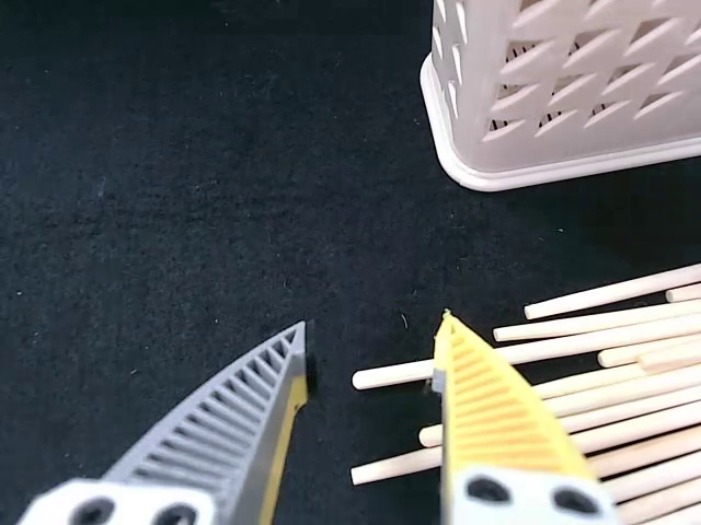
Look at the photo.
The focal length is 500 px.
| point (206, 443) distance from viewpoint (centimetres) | 8.8 |
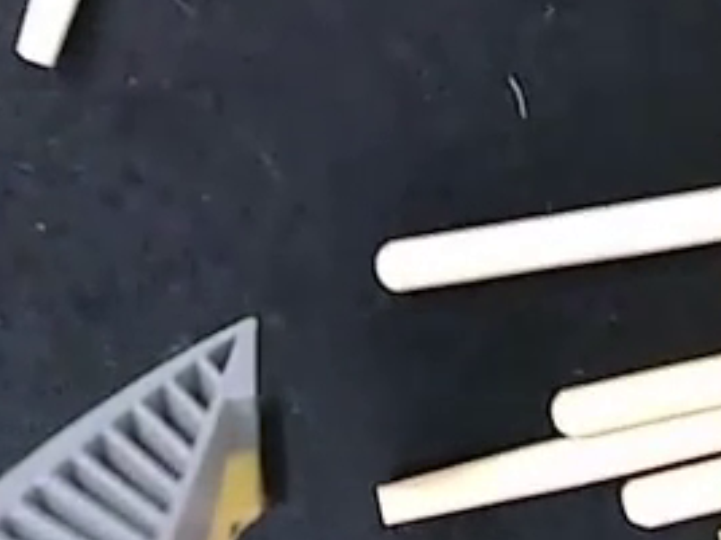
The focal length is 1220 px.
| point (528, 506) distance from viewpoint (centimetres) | 14.7 |
